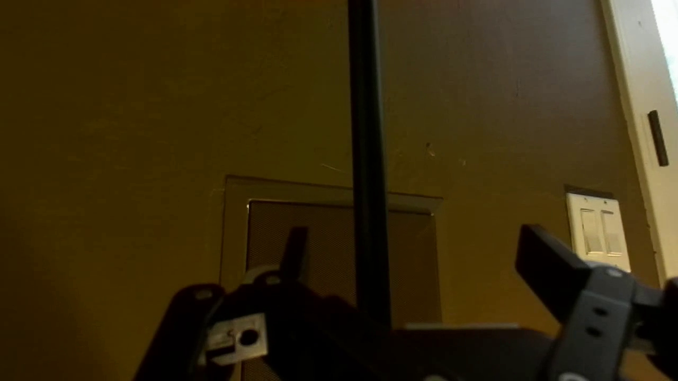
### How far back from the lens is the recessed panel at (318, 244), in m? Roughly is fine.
I'd estimate 0.39 m.

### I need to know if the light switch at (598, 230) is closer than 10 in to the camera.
Nope.

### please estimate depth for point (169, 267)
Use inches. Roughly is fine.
About 13 in.

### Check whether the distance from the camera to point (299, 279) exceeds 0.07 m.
Yep.

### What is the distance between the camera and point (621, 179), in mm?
Roughly 629 mm from the viewpoint.

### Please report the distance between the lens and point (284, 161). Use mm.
393 mm, roughly.

